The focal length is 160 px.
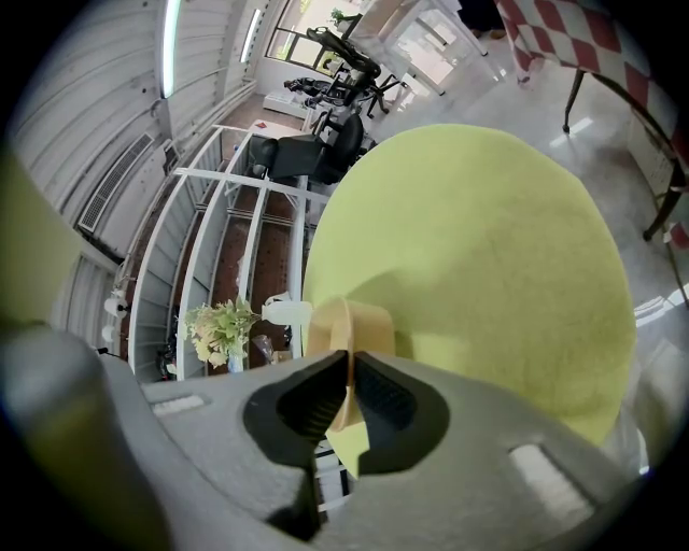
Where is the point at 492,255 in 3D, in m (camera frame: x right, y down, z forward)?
(0.109, -0.013, 0.099)

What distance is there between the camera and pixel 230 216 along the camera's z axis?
1.88 metres

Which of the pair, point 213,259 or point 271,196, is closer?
point 213,259

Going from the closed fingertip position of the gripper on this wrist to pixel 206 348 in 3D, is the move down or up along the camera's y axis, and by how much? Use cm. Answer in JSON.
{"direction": "down", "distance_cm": 12.1}

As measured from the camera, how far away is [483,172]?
0.10 m

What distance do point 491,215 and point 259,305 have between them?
2.09 m

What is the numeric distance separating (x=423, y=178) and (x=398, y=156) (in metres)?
0.06

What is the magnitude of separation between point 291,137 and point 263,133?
749 millimetres

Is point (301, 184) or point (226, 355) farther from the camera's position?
point (301, 184)

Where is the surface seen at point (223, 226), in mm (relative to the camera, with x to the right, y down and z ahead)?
(-1573, -593, 1731)

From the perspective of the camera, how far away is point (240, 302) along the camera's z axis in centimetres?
37.6

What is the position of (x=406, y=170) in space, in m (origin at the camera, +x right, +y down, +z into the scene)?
(0.072, -0.127, 0.176)

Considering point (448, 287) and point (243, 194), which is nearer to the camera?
point (448, 287)

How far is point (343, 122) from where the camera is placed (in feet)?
4.45

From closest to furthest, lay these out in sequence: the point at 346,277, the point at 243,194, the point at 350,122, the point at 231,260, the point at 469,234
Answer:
the point at 469,234 → the point at 346,277 → the point at 350,122 → the point at 231,260 → the point at 243,194

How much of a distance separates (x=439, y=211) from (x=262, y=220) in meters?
2.42

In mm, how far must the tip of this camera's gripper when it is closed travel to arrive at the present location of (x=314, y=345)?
111

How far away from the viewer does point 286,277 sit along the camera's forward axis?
201.7 cm

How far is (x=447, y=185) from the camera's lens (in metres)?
0.13

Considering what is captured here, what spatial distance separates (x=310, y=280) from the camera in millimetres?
478

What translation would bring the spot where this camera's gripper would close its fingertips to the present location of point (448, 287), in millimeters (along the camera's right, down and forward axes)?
(96, -40, 25)

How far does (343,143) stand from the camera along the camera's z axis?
1.17m

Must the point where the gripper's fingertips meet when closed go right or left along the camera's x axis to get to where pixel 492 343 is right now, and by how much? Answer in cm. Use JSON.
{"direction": "right", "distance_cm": 11.4}

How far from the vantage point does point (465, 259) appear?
0.389 feet

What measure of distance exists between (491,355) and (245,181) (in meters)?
2.07

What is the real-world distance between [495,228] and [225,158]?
3468 mm

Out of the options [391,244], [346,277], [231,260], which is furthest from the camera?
[231,260]
